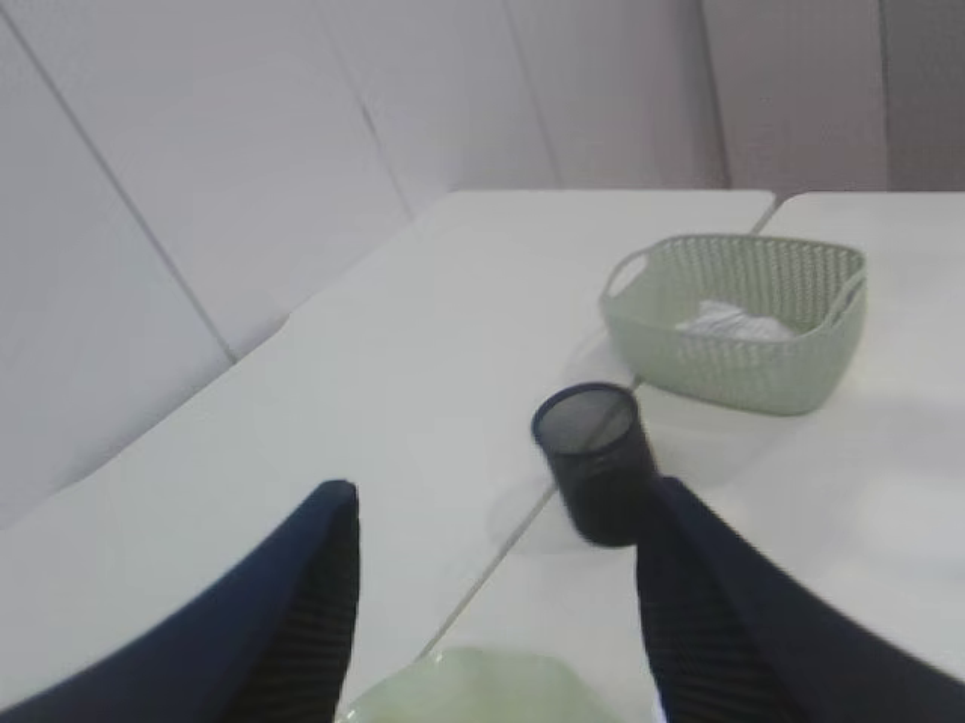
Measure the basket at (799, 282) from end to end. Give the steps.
True size ~ 21.8 cm
Edge pixels: (600, 300), (858, 337)
Apparent size = sqrt((858 - 600)**2 + (337 - 300)**2) = 261 px
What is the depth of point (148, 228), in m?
0.959
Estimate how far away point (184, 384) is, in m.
1.027
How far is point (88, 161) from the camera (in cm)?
89.7
